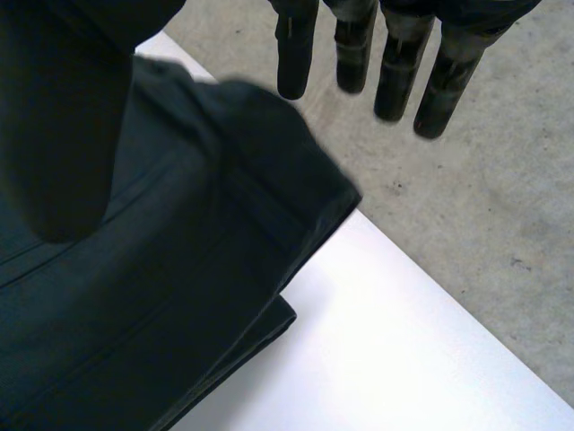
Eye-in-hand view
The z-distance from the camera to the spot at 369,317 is 46.3 cm.
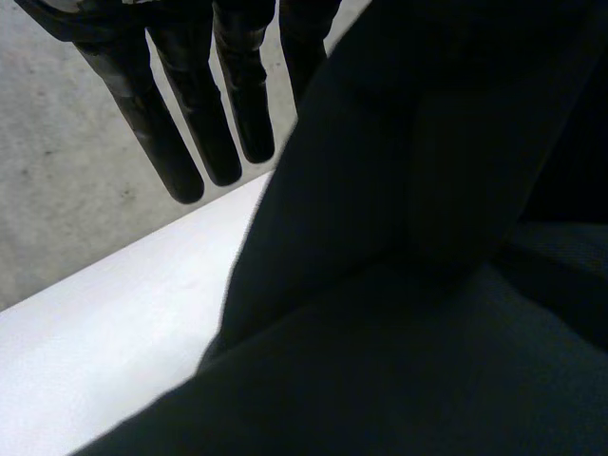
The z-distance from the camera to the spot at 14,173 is 48.4 cm.
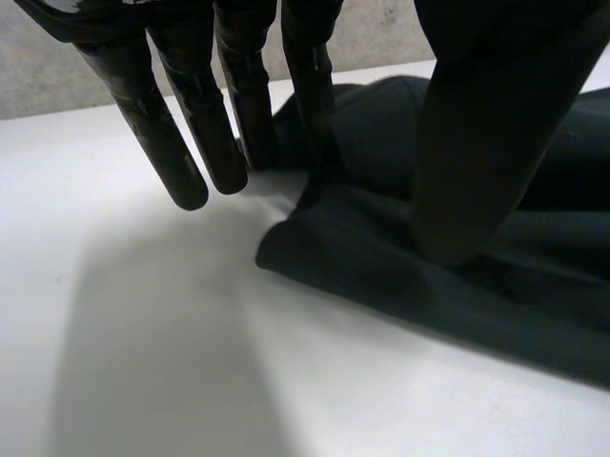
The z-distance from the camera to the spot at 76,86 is 44.8 cm.
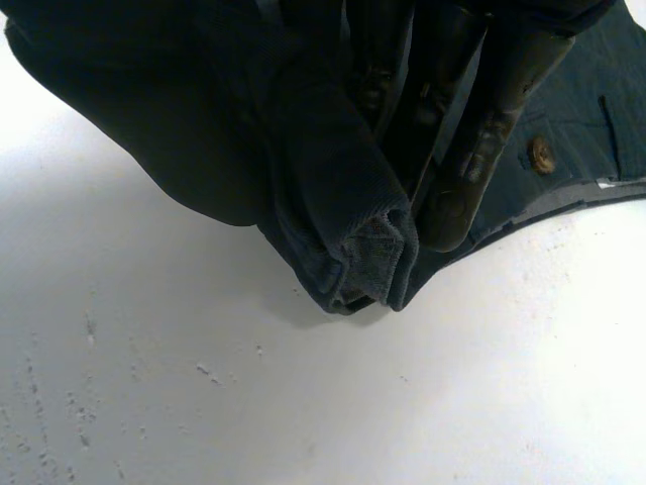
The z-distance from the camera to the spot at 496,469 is 14.5 cm.
